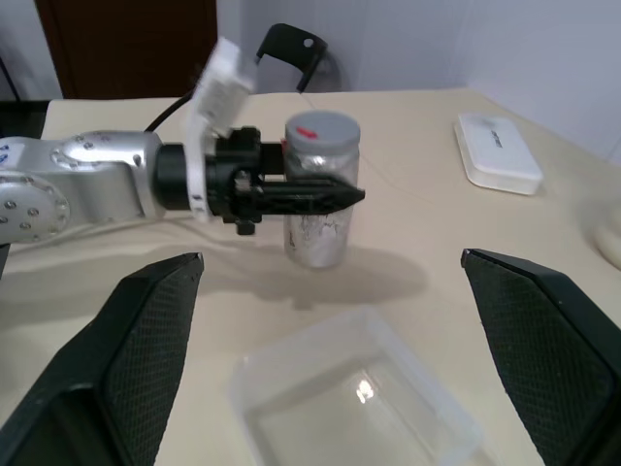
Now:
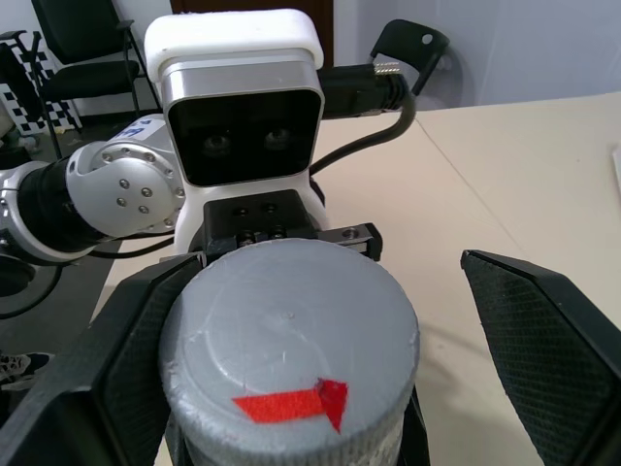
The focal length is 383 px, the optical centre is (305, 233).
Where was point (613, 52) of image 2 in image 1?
[450, 60]
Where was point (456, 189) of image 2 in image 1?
hidden
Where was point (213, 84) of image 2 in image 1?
out of view
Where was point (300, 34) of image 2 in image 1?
out of view
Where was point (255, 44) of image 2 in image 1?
out of view
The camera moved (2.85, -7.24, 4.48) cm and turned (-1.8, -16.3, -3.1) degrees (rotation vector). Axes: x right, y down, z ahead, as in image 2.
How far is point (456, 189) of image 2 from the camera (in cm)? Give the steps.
Match in image 1: hidden, so can't triangulate
Depth by eye ≈ 44.4 cm
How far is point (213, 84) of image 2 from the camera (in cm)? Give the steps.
Match in image 1: out of view, so can't triangulate
Depth by eye ≈ 9.7 cm
